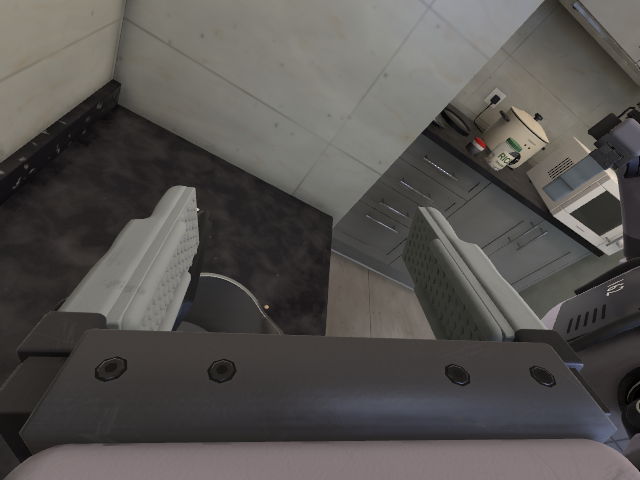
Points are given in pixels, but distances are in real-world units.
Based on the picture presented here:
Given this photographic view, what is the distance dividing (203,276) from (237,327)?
100 millimetres

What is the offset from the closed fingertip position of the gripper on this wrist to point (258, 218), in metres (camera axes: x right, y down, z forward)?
(-0.129, -0.040, 0.590)

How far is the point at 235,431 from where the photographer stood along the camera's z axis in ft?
0.17

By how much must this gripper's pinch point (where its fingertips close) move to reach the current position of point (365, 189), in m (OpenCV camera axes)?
(0.116, -0.116, 0.674)

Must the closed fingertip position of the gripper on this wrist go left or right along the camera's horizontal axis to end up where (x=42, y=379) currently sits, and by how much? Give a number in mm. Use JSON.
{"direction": "left", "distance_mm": 46}

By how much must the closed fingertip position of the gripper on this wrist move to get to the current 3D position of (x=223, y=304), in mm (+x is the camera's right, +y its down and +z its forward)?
(-114, 87, 267)

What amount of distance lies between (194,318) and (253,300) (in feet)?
0.46

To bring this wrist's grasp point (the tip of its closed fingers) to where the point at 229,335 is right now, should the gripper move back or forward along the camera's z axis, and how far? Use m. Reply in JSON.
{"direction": "back", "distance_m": 0.088}

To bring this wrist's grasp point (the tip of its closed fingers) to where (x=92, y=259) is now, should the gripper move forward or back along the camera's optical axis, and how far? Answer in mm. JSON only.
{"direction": "forward", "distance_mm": 350}

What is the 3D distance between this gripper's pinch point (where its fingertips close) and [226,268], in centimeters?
50.1

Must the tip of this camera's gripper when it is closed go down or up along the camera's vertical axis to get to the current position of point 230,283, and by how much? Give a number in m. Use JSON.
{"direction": "down", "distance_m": 0.055}

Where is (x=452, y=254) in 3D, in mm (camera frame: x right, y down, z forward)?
(47, 5, 121)

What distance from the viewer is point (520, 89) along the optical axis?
1.81 m

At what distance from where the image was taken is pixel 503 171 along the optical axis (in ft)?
5.31

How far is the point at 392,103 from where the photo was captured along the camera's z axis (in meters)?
0.68

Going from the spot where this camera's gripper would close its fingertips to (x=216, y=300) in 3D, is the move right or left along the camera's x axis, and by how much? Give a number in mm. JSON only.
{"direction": "left", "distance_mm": 122}

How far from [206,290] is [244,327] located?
6.5 cm

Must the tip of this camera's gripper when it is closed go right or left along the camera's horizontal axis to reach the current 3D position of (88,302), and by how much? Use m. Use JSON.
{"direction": "left", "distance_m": 0.048}

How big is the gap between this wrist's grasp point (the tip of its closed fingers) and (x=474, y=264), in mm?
71

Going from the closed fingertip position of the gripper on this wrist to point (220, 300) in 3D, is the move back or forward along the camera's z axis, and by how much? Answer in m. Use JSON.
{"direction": "forward", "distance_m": 0.263}
